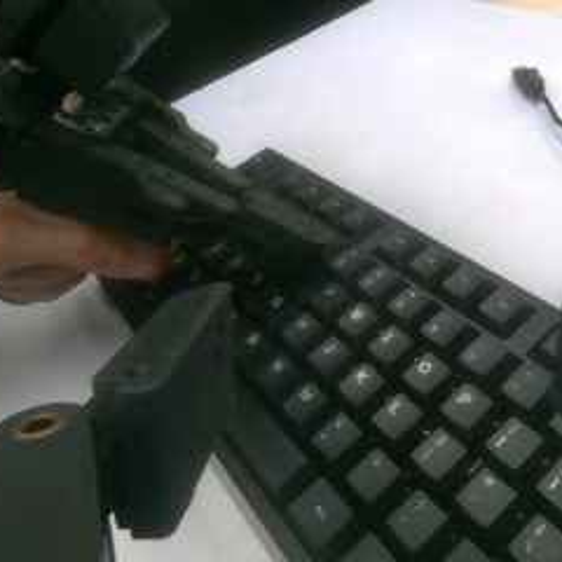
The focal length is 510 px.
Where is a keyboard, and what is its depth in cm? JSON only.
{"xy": [401, 455], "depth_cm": 16.5}
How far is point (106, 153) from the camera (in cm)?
18.1
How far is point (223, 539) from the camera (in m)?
0.176
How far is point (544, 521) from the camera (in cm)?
14.1
